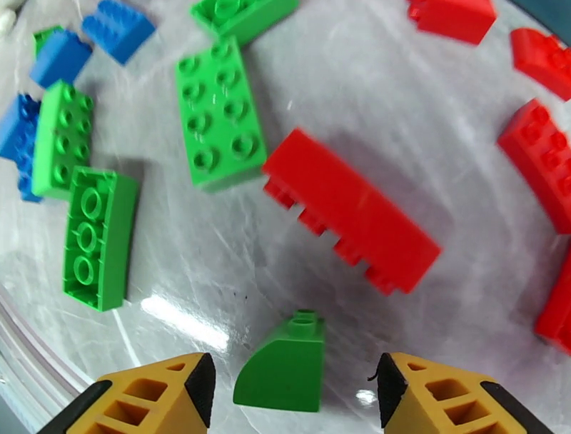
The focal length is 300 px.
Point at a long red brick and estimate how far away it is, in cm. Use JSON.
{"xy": [349, 210], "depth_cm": 9.2}
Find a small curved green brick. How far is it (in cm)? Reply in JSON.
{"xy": [283, 366], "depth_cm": 9.0}
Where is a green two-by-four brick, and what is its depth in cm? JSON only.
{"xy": [218, 114], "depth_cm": 11.3}
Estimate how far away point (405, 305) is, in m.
0.118
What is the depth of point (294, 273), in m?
0.124
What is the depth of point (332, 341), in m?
0.121
